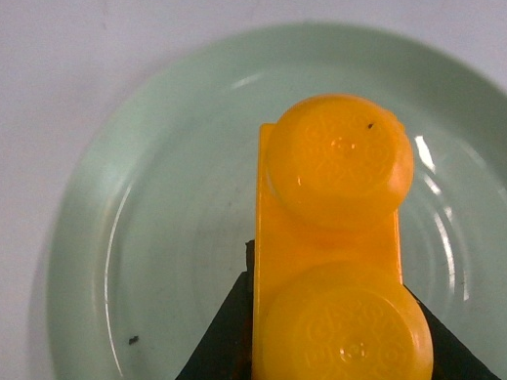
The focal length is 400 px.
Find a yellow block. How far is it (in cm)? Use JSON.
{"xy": [342, 344], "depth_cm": 6.1}
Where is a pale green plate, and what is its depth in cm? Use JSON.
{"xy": [155, 224], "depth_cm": 14.3}
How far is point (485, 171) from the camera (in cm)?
15.4
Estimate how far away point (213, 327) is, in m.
0.075
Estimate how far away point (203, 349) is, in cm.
7.0
